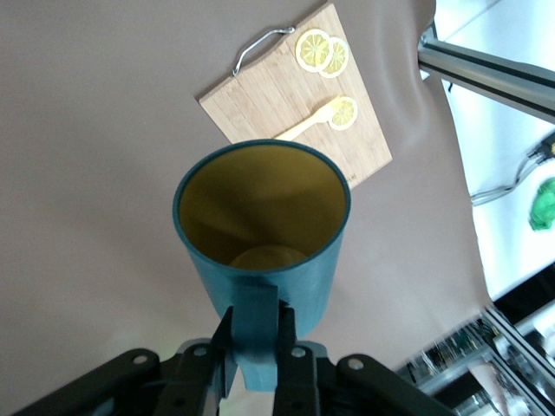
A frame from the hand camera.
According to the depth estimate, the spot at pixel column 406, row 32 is 0.54 metres from the camera.
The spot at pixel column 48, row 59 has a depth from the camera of 0.41 metres.
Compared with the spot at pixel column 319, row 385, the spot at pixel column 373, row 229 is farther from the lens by 0.72 metres.
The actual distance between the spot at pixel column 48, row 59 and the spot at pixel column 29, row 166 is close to 0.16 metres.
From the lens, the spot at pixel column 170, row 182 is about 0.56 metres away.
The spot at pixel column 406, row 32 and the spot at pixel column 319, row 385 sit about 0.59 metres from each other.
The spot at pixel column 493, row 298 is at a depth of 1.39 metres.
